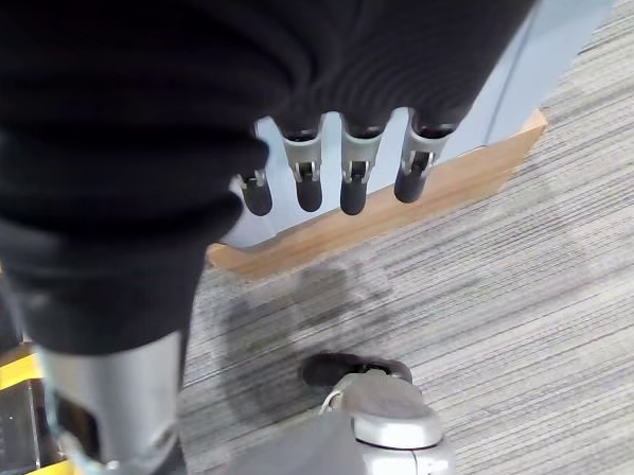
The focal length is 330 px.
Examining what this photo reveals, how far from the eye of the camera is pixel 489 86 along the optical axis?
0.327 metres

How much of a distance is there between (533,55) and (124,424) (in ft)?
1.264

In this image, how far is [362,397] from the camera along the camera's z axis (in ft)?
0.881

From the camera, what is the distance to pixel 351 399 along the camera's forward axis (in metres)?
0.266

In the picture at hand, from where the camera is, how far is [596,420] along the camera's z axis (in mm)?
483

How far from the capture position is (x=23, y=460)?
0.350 m

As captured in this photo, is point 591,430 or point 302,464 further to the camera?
point 591,430

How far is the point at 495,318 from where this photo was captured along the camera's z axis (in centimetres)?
53.6

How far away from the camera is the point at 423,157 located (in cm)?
17.6

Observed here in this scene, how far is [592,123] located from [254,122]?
0.732 meters

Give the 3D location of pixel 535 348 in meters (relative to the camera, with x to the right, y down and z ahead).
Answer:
(0.336, 0.171, 0.521)

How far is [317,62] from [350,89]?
0.019m

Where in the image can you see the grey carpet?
(532, 295)

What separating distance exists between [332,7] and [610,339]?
2.129 ft

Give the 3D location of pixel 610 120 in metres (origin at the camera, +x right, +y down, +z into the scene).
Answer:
(0.492, -0.196, 0.594)

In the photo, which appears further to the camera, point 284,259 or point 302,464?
point 284,259

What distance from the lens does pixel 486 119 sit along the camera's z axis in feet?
1.242

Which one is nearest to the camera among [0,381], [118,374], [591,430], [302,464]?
[118,374]
